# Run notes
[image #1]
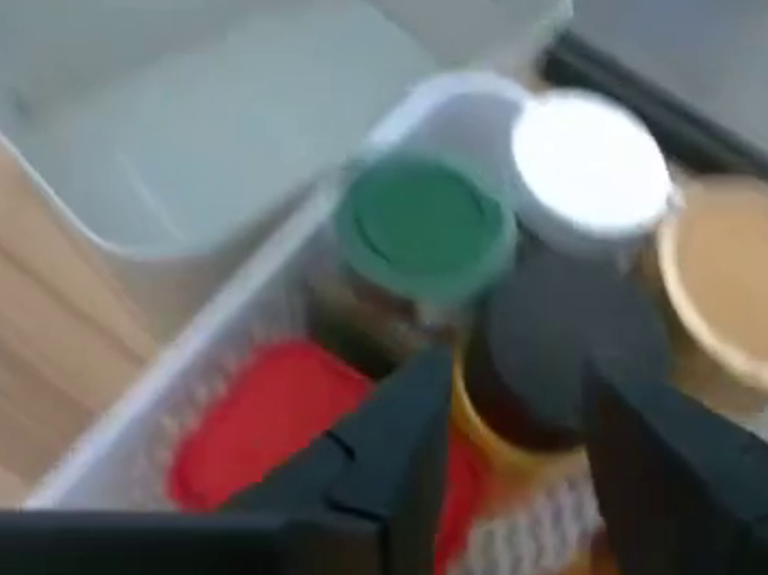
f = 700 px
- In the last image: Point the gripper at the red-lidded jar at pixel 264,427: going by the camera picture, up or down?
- down
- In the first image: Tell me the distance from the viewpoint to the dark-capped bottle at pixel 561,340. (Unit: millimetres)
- roughly 156 millimetres
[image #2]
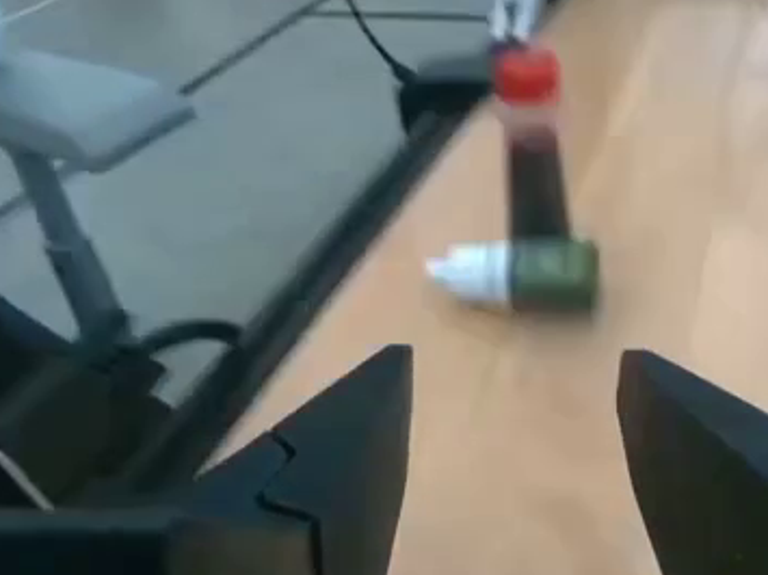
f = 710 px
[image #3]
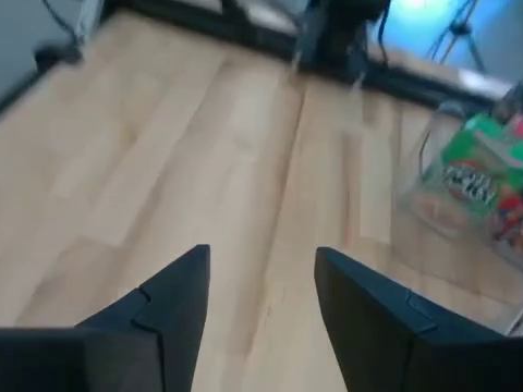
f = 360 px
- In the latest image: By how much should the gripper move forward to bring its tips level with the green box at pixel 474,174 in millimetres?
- roughly 238 millimetres
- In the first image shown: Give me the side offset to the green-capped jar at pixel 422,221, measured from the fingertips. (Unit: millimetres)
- left: 20 millimetres
